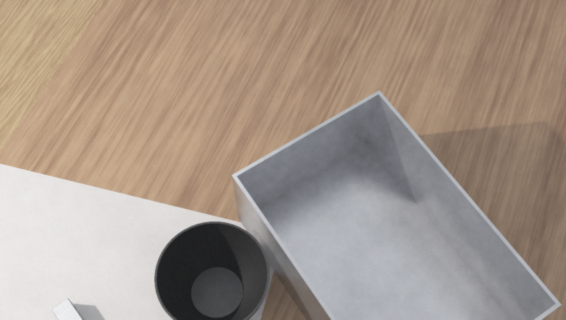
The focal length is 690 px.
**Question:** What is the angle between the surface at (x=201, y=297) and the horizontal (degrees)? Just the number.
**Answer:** 0

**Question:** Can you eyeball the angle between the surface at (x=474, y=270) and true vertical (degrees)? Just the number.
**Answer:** 1

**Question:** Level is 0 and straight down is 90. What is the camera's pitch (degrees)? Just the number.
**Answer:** 63

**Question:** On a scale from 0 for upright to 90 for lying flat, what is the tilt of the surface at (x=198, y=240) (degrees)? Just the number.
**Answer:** 22

